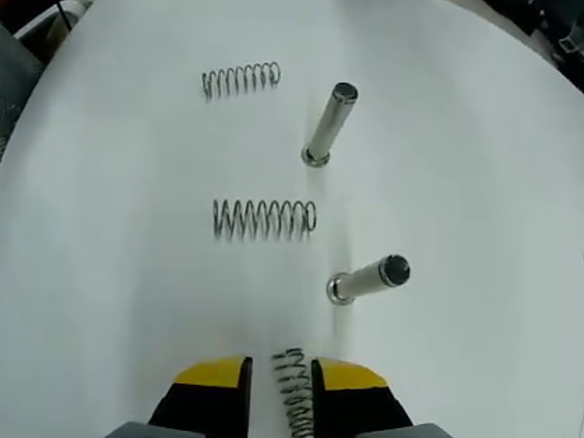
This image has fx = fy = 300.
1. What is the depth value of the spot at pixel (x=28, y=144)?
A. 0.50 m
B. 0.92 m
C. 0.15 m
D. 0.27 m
C
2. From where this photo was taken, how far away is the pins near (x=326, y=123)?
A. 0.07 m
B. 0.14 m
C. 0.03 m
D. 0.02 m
B
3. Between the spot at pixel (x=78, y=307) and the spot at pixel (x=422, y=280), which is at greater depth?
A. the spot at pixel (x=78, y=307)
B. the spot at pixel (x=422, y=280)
B
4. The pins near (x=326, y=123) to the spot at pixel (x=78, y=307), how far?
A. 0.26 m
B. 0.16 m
B
